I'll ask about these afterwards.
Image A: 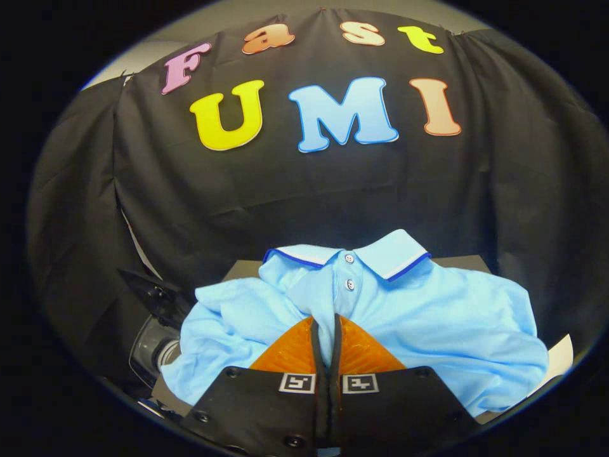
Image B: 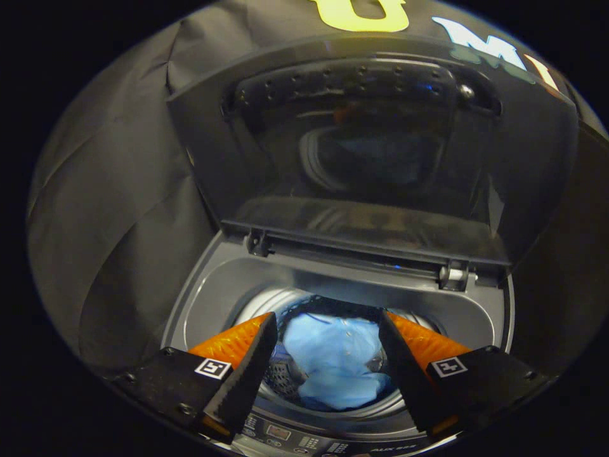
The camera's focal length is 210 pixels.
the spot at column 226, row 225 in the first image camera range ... 843 mm.
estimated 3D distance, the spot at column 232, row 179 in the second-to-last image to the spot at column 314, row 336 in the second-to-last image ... 781 mm.
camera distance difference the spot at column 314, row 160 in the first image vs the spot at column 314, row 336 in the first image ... 599 mm.
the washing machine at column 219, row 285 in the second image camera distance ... 260 mm.
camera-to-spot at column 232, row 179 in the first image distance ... 769 mm.
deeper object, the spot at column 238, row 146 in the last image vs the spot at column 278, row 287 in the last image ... The spot at column 278, row 287 in the last image.
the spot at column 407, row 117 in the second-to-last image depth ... 555 mm.
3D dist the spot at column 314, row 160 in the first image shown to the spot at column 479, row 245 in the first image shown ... 795 mm.
